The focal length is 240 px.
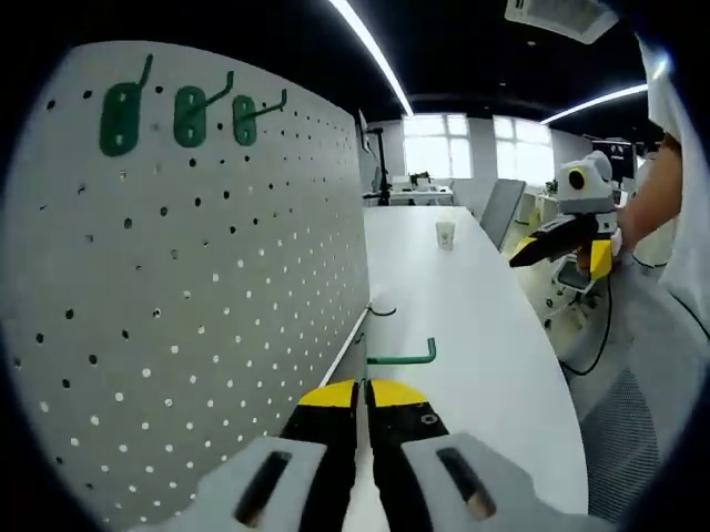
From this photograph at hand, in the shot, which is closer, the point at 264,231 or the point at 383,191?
the point at 264,231

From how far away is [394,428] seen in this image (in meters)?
0.062

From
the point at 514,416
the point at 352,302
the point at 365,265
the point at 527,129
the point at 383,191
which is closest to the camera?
the point at 514,416

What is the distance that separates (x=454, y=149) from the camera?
4733 mm

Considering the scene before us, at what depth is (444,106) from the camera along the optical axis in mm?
4235

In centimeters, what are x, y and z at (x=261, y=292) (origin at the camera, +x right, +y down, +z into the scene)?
(-8.1, 1.7, 18.2)

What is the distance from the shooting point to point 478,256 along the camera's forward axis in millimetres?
689

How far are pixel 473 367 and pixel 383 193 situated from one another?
6.565 feet

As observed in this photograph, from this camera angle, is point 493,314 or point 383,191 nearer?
point 493,314

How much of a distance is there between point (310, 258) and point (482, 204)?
5793 millimetres

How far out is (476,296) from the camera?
47.1 centimetres

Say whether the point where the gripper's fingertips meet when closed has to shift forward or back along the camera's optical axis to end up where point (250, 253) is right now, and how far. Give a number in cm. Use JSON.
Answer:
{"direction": "forward", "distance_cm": 4.4}

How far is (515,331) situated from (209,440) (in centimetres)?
45.2

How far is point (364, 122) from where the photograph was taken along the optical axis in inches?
71.04

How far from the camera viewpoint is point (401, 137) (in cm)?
487.9

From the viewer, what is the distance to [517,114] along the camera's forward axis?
368.2 centimetres

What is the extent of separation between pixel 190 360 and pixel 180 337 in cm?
1.7

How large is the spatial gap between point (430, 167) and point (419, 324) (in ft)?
17.964

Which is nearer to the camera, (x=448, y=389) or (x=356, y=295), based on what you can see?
(x=448, y=389)

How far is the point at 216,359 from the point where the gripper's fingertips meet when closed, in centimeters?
9.9

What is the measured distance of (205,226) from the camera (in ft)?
0.412

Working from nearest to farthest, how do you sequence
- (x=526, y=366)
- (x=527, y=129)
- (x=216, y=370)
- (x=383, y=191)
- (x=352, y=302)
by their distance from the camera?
(x=216, y=370)
(x=526, y=366)
(x=352, y=302)
(x=383, y=191)
(x=527, y=129)

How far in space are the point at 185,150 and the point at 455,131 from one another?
19.883 feet

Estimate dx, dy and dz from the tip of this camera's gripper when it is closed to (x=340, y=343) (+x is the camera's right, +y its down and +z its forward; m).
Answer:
(-0.026, 0.059, 0.222)

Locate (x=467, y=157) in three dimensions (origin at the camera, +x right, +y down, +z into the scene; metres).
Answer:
(2.601, -2.707, 4.708)

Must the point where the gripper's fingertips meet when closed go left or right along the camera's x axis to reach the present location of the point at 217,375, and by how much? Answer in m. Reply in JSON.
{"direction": "left", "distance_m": 0.098}

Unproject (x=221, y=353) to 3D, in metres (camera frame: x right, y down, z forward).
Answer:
(-0.098, 0.058, 0.139)
